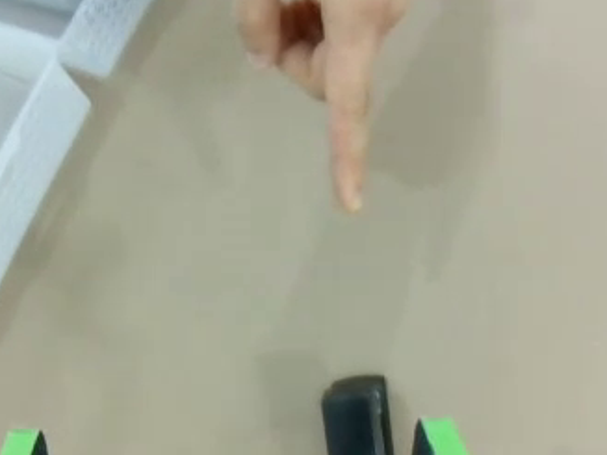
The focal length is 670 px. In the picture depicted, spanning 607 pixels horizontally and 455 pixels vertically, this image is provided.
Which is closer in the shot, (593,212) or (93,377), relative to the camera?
(593,212)

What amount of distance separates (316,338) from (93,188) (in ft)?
0.643

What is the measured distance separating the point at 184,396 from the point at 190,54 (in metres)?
0.246

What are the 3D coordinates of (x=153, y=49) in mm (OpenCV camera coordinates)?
(-112, -136, 493)

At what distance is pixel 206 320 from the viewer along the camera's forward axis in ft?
1.400

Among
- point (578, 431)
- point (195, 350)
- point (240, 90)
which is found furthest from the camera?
point (240, 90)

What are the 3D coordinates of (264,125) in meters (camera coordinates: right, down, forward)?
(-0.026, -0.069, 0.456)

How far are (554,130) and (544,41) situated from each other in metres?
0.066

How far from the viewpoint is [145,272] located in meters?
0.444

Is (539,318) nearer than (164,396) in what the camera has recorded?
Yes

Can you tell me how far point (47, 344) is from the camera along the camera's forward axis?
0.445 meters

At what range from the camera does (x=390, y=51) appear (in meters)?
0.451

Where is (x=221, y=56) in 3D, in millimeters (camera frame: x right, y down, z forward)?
(-58, -124, 478)

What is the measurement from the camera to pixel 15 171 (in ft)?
1.415

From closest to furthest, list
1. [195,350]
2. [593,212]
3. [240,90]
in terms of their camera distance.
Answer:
[593,212] → [195,350] → [240,90]

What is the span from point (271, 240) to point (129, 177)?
117 mm

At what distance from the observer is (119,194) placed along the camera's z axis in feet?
1.524

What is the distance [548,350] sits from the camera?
380 millimetres

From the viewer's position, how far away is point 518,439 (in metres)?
0.369

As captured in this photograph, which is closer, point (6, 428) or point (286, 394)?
point (286, 394)

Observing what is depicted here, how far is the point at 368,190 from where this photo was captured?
0.428 metres

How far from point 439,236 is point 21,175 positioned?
28.2cm

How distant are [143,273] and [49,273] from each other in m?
0.076
